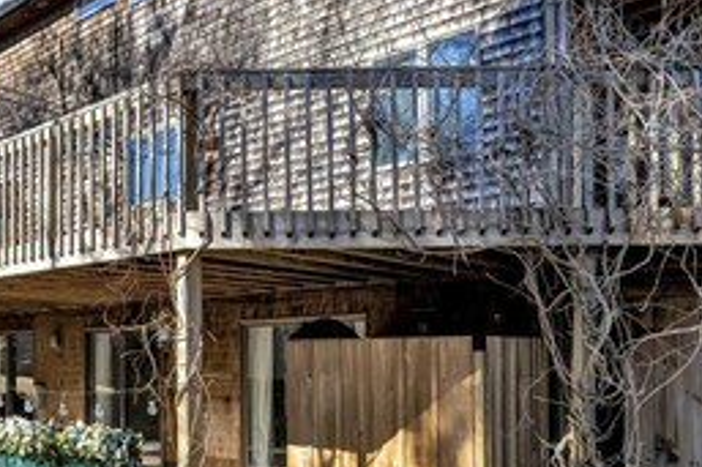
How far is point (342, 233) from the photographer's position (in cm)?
544

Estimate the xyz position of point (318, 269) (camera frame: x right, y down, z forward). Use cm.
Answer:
(-32, 34, 716)

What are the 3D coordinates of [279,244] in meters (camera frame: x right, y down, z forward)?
(-0.50, 0.09, 5.33)

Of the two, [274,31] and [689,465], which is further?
[274,31]

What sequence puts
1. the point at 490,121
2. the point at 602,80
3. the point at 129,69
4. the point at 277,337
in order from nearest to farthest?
the point at 602,80 → the point at 490,121 → the point at 277,337 → the point at 129,69

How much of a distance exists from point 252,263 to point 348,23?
13.6 feet

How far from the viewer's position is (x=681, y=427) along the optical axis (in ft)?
23.0

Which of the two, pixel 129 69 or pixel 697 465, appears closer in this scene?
pixel 697 465

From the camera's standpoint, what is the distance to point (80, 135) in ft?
20.7

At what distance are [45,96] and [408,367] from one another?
32.2 feet

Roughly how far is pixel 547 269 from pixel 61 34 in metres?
10.00

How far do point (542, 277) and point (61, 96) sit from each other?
31.0 ft

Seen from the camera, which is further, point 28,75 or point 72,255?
point 28,75

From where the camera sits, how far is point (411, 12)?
918cm

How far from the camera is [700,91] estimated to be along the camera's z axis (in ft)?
19.1

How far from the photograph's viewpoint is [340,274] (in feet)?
25.3

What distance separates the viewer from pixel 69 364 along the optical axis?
11492 mm

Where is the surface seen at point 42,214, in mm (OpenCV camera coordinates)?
(-2612, -152, 6486)

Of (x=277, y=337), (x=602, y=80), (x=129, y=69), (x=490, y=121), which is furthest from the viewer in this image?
(x=129, y=69)

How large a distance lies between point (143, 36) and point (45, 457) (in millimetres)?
7811

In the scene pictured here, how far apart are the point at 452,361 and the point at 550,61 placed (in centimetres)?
231

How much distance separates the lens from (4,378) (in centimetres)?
1320

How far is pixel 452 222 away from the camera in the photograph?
5554mm
